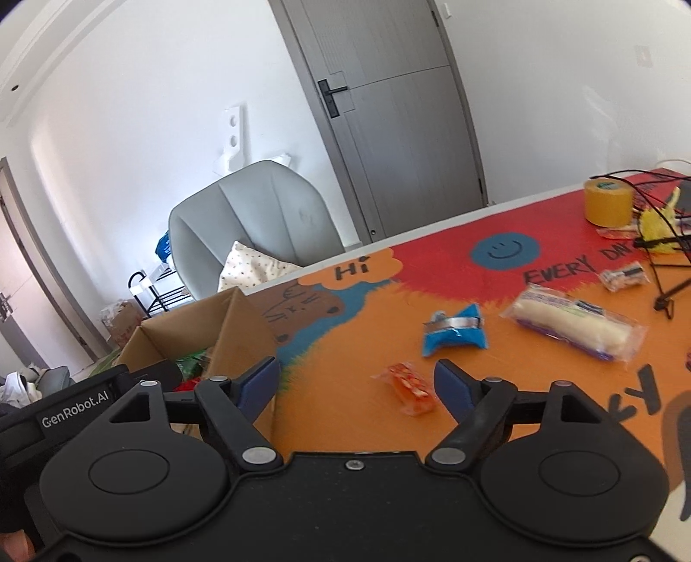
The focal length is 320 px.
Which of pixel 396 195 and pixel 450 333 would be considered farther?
pixel 396 195

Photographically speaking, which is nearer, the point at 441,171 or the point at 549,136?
the point at 549,136

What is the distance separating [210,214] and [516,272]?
2.668 feet

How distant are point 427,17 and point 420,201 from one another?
115.9cm

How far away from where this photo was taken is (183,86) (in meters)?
1.432

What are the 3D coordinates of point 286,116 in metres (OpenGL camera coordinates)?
(-0.387, 0.943, -1.604)

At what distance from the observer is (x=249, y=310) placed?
1.003ft

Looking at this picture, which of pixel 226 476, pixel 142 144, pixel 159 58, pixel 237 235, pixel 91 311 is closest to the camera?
pixel 226 476

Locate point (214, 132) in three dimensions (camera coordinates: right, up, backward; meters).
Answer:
(-0.821, 0.892, -1.610)

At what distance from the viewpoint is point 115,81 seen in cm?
131.3

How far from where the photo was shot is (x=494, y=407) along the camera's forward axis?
0.246ft

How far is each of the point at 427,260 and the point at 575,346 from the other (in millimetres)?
239

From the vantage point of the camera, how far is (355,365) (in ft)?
1.040

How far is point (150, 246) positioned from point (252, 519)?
2415mm

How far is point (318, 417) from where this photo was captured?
0.901 feet

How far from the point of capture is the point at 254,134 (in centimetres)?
164.2

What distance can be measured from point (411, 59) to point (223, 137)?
3.796ft

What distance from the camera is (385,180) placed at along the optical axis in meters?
1.840

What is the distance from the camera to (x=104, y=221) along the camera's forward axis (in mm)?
1814

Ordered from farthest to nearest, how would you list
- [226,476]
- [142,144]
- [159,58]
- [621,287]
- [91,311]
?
1. [91,311]
2. [142,144]
3. [159,58]
4. [621,287]
5. [226,476]

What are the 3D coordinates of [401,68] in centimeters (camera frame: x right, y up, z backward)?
(25.7, 120.4, -149.1)

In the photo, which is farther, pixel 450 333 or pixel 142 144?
pixel 142 144

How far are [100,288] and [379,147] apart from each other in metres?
2.461
